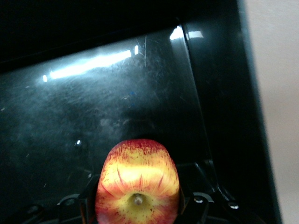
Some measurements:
[INFO] deeper object, the apple at 138,182 vs the box floor at 140,93: The box floor
[INFO] the point at 180,87 depth estimate: 0.210m
[INFO] depth at the point at 234,56: 0.133m
[INFO] which farther the point at 25,181 or the point at 158,200: The point at 25,181
